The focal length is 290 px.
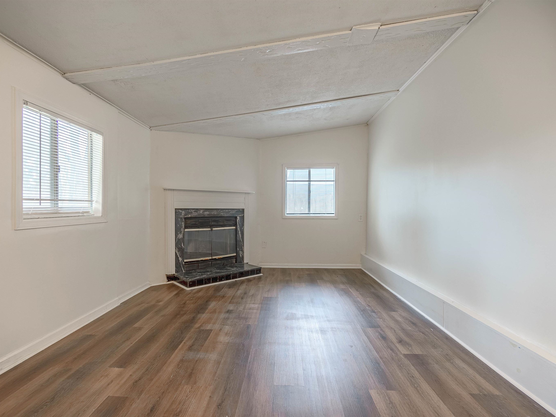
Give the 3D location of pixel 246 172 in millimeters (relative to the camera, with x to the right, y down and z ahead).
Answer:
(-623, -684, 5512)

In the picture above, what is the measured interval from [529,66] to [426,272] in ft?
7.01

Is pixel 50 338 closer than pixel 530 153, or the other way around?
pixel 530 153

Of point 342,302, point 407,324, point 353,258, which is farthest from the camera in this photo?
point 353,258

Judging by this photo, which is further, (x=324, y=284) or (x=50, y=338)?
(x=324, y=284)

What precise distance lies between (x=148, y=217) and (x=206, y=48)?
278cm

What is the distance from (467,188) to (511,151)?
0.53 m

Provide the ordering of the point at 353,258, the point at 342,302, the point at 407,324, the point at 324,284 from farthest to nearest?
the point at 353,258, the point at 324,284, the point at 342,302, the point at 407,324

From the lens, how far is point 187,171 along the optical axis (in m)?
4.75

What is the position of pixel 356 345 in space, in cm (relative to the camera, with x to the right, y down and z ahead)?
(67, 118, 251)

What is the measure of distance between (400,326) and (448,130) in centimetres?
199

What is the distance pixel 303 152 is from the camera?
5.75 meters

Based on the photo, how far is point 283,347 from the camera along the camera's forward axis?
245 cm

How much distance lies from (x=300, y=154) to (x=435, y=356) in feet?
13.7

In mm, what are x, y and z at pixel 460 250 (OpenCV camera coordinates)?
(1649, 376, 2660)

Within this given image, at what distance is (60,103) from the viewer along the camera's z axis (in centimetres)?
255

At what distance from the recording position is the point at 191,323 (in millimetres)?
2912

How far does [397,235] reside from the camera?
4141 mm

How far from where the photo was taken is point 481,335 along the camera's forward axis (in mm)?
2316

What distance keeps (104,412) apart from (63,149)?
2.24 meters

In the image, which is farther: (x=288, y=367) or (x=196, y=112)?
(x=196, y=112)

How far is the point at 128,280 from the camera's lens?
3771 mm

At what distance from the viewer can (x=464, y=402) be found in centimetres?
178
